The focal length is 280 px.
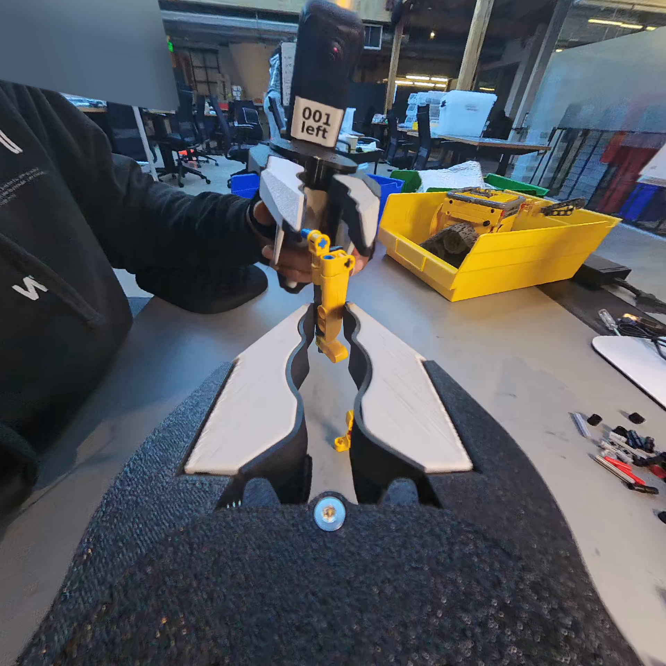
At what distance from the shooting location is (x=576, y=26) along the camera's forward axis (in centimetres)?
404.8

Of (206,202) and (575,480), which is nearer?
(575,480)

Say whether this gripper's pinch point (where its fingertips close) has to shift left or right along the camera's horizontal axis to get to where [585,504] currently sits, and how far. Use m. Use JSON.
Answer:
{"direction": "right", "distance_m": 0.174}

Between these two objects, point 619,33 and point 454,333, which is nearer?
point 454,333

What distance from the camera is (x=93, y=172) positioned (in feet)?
0.982

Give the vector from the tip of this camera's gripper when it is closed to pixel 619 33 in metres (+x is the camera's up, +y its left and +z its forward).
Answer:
(3.831, -3.677, 3.435)

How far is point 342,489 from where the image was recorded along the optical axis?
0.634ft

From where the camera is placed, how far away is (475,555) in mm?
46

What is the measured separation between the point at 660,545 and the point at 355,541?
0.259 meters

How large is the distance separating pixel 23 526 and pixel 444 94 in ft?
16.683

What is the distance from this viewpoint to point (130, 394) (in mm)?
247

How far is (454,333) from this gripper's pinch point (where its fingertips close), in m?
0.244

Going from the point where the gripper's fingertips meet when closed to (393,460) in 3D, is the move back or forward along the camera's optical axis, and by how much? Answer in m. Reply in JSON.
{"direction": "back", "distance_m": 0.086}

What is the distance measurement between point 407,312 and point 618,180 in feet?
17.364

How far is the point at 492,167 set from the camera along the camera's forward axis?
3715 millimetres

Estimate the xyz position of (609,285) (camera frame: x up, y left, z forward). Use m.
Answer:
(0.080, -0.469, 0.473)

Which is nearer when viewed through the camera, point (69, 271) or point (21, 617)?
point (21, 617)

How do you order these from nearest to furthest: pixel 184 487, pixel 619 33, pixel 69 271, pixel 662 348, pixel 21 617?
pixel 184 487, pixel 21 617, pixel 69 271, pixel 662 348, pixel 619 33

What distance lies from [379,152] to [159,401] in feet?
7.893

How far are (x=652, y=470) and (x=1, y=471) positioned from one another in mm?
453

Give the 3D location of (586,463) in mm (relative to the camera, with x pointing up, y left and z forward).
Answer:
(-101, -197, 218)

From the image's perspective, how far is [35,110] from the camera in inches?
9.77

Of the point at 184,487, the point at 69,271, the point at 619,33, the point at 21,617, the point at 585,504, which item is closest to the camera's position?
the point at 184,487

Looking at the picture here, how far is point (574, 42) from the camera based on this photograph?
4.090 metres

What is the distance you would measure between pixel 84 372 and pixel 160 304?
150mm

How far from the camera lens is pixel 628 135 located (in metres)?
3.541

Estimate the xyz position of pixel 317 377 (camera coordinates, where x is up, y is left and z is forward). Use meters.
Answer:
(-0.044, 0.015, 0.275)
